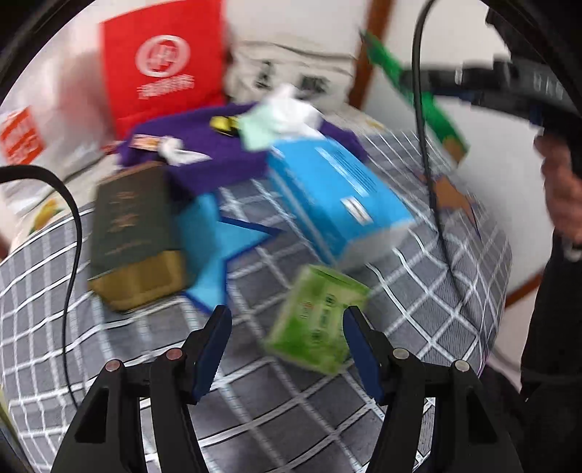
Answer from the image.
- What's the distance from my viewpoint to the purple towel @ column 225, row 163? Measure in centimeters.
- approximately 23.6 cm
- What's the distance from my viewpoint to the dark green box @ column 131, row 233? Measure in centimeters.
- approximately 13.9 cm
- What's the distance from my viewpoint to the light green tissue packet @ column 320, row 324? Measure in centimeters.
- approximately 16.2 cm
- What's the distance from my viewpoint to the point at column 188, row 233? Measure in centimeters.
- approximately 22.0 cm
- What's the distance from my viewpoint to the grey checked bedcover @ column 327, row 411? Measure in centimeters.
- approximately 13.8 cm
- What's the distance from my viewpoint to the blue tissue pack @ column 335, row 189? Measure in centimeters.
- approximately 20.9 cm
